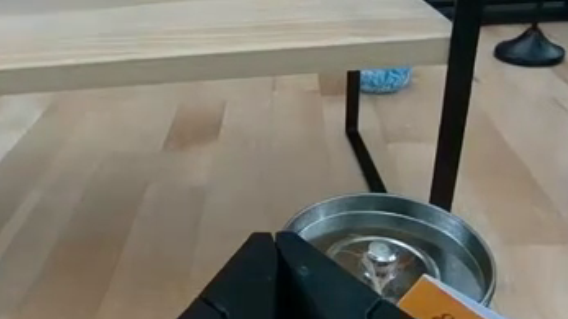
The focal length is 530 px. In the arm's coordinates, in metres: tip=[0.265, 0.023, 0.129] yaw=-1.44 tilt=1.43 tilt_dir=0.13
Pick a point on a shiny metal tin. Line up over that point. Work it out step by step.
Shiny metal tin: at (388, 252)
Going straight down, the gripper lands: below the picture
Error right in the picture ≈ 0.050 m
Error up in the picture ≈ 0.074 m
Picture right, in the arm's axes = (cos(yaw), sin(yaw)) = (cos(-1.44), sin(-1.44)) = (0.130, -0.991)
Picture up, in the arm's axes = (-sin(yaw), cos(yaw)) = (0.991, 0.130)
Move = error right * picture right + error up * picture up = 0.050 * (0.130, -0.991) + 0.074 * (0.991, 0.130) = (0.080, -0.040) m
Goal = tip + move = (0.265, 0.023) + (0.080, -0.040) = (0.345, -0.017) m
Distance to move = sqrt(0.080^2 + (-0.040)^2) = 0.089 m
Lined up before moving (within 0.02 m)? 0.089 >= 0.02, so no
